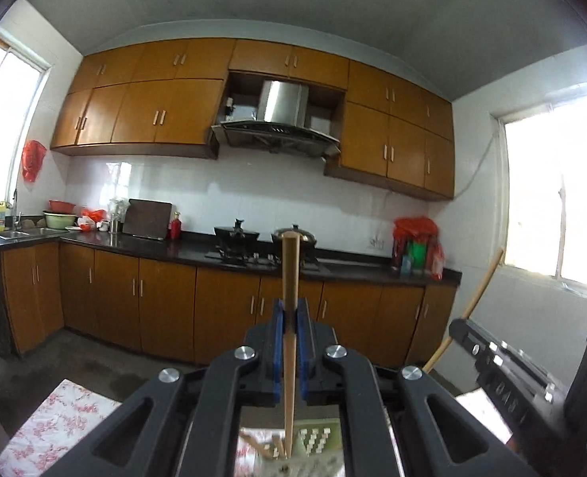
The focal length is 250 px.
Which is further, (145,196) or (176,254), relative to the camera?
(145,196)

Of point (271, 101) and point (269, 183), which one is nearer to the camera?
point (271, 101)

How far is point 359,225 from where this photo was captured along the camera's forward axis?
6.897 ft

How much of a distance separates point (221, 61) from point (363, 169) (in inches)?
54.28

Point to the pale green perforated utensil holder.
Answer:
(310, 469)

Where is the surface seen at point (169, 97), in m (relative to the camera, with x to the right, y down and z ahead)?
(-0.904, -1.050, 1.411)

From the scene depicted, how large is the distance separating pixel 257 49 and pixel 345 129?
95.8 centimetres

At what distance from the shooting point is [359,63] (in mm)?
1609

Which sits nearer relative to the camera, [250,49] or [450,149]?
[250,49]

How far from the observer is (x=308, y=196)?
2.019 metres

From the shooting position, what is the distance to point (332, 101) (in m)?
1.829

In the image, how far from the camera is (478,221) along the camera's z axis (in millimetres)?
1531

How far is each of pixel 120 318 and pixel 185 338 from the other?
0.493 meters

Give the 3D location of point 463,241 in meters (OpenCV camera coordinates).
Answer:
(1.421, 0.017, 1.683)

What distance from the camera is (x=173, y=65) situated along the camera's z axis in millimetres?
1383

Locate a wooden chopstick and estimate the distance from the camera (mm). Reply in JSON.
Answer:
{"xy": [291, 288], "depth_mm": 103}

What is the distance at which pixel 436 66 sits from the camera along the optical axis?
152.0cm

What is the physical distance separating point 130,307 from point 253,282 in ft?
2.786

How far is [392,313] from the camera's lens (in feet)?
5.153
